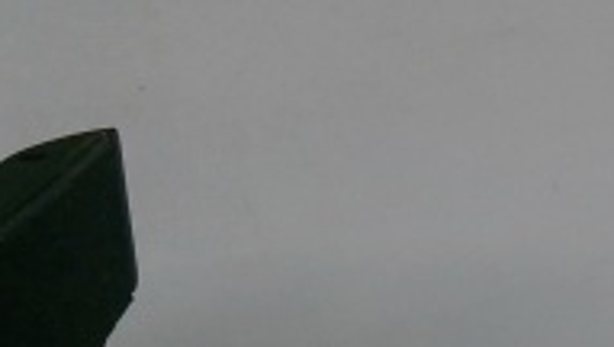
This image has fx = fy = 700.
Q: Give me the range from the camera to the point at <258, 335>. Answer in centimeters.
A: 17.7 cm.
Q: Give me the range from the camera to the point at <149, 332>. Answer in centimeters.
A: 17.6 cm.
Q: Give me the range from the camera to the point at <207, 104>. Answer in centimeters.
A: 22.6 cm.
